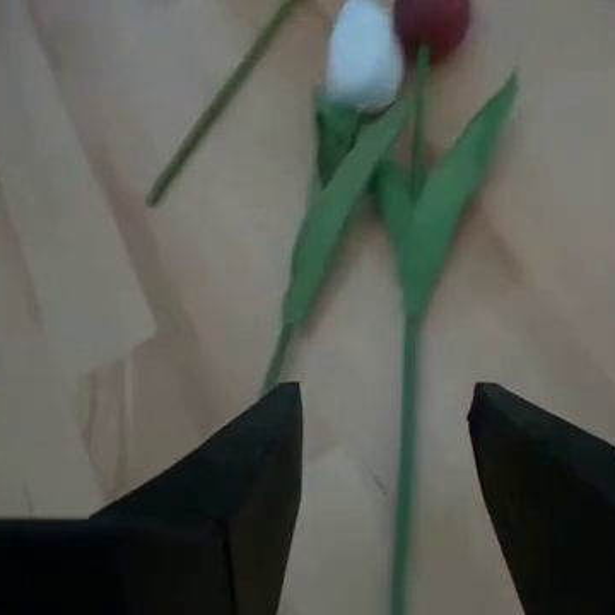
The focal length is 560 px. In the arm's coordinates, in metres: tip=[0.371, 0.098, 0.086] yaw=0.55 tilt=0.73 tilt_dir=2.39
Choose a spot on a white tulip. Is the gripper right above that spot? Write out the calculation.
White tulip: pixel (363, 55)
Spot straight below the gripper: (432, 450)
Gap right in the image ≈ -0.017 m
Gap up in the image ≈ 0.156 m
Image right, in the arm's axes = (cos(yaw), sin(yaw)) = (cos(0.55), sin(0.55)) = (0.853, 0.523)
Image up, in the arm's axes = (-sin(yaw), cos(yaw)) = (-0.523, 0.853)
Move = gap right × image right + gap up × image up = -0.017 × (0.853, 0.523) + 0.156 × (-0.523, 0.853) = (-0.096, 0.124) m
New position = tip + move = (0.371, 0.098) + (-0.096, 0.124) = (0.275, 0.222) m
Length of the move = √((-0.096)² + 0.124²) = 0.157 m
Lined up (within 0.02 m)? 0.157 ≥ 0.02, so no
